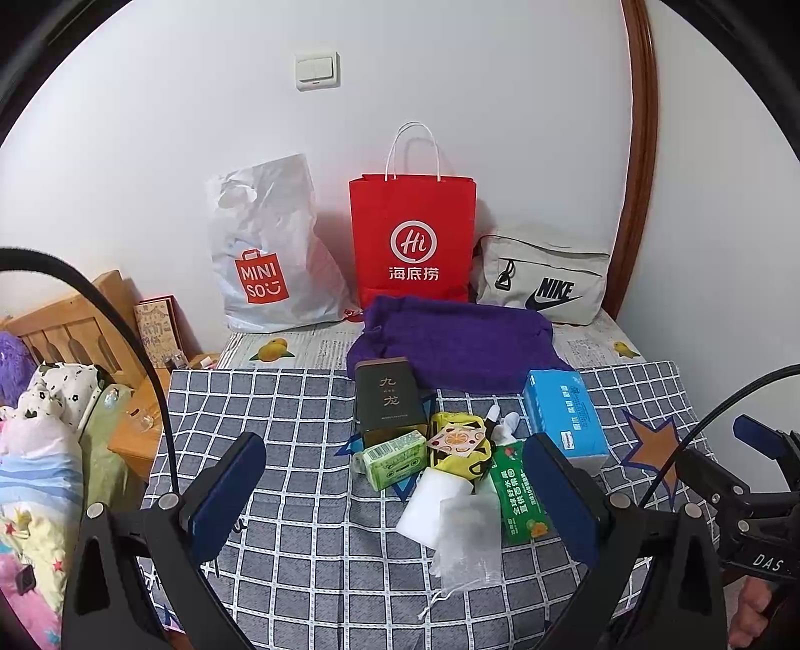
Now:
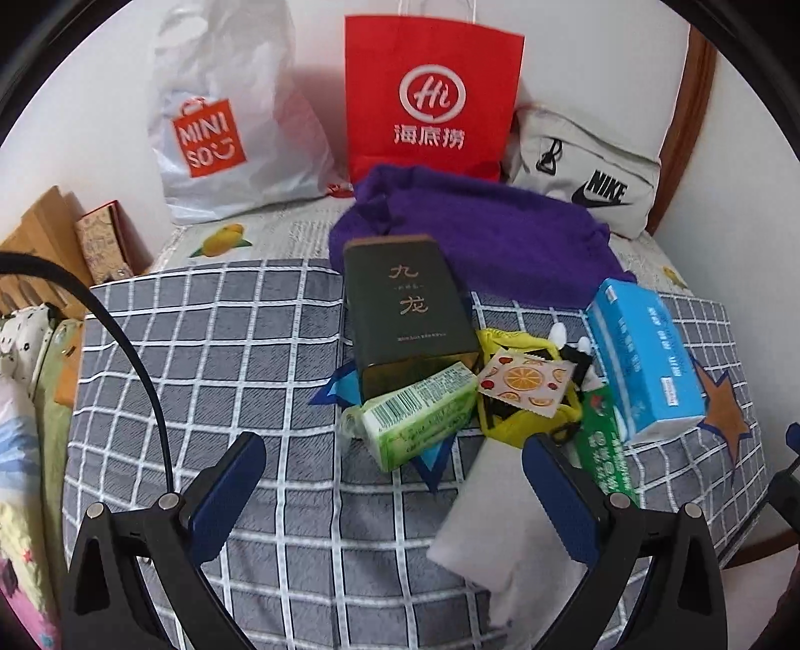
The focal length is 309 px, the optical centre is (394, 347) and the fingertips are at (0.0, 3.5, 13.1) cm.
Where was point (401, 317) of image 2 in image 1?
[384, 407]
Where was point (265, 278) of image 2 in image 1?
[307, 381]
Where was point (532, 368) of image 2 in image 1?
[463, 433]
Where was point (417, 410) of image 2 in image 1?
[390, 452]
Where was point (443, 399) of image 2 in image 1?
[404, 447]
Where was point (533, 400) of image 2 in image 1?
[458, 449]
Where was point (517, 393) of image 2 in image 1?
[450, 446]
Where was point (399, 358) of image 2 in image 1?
[382, 427]
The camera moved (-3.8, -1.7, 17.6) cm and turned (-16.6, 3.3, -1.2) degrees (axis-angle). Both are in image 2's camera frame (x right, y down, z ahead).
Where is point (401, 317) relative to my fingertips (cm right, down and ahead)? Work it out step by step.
In image 1: (384, 407)
Lens distortion: small
Without the rotation = (384, 407) rotated by (16.6, -3.3, 1.2) degrees = (366, 316)
Disparity in x = 366 - 401 = -35 px
Pixels from centre = 366 - 394 = -28 px
Depth = (focal length * move right - pixels from centre * move ahead) / disparity = (309 * (-3.8) - (-28) * 17.6) / (-35) = (-1174.2 - (-492.8)) / (-35) = -681.4 / (-35) = 19.5 cm
Right of the camera = (x - centre x) * depth / focal length = (401 - 394) * 19.5 / 309 = 0.4 cm
Down from the camera = (y - centre y) * depth / focal length = (317 - 347) * 19.5 / 309 = -1.9 cm
Offset = (right, down, depth) - fingertips = (0.4, -1.9, 19.5) - (0.0, 3.5, 13.1) = (0.4, -5.4, 6.4) cm
Is that point where the fingertips would close? no
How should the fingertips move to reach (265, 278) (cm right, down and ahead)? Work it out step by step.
In image 1: (307, 381)
Lens distortion: too large to triangulate
Depth ≈ 27.2 cm
Right of the camera ≈ -12.4 cm
Down from the camera ≈ -6.7 cm
Offset = (right, down, depth) - fingertips = (-12.4, -6.7, 27.2) - (0.0, 3.5, 13.1) = (-12.4, -10.2, 14.1) cm
Is that point where the fingertips would close? no
